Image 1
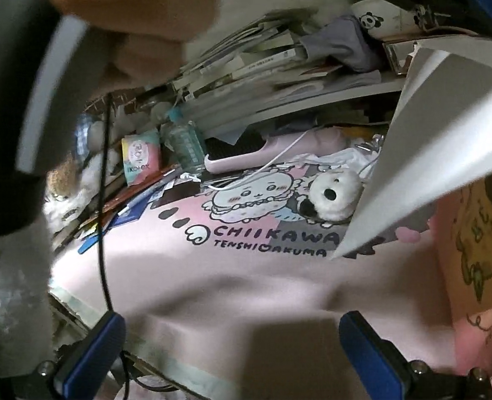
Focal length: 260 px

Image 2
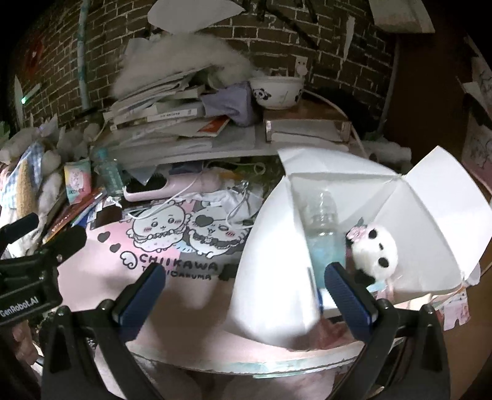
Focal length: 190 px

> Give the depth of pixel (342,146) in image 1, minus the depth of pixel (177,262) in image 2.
5.3 centimeters
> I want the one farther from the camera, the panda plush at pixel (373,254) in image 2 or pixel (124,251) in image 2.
Pixel (124,251) in image 2
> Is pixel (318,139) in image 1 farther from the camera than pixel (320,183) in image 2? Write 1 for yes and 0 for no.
1
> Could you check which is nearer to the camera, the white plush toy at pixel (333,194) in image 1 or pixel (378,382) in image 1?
Pixel (378,382) in image 1
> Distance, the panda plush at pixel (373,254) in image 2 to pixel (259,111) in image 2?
33.8 centimeters
